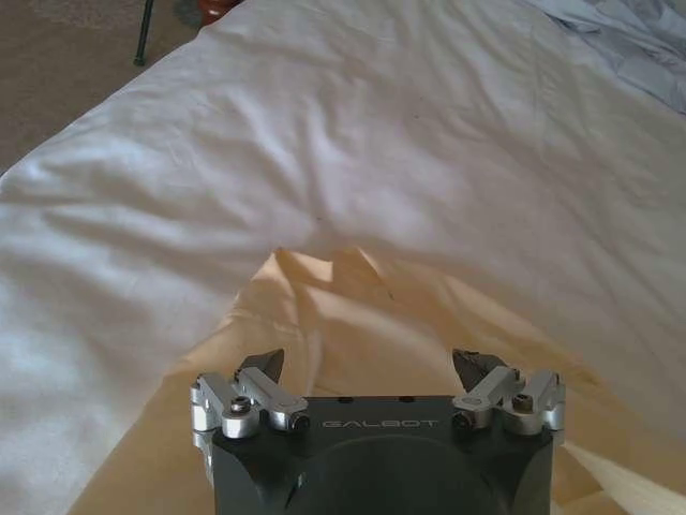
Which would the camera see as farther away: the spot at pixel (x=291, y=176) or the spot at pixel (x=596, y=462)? spot at pixel (x=291, y=176)
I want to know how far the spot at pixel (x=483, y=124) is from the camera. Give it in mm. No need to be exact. 480
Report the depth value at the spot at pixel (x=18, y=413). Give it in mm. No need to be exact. 208
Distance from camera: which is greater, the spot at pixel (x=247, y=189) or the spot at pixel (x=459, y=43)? spot at pixel (x=459, y=43)
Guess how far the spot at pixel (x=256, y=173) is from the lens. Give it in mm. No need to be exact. 359
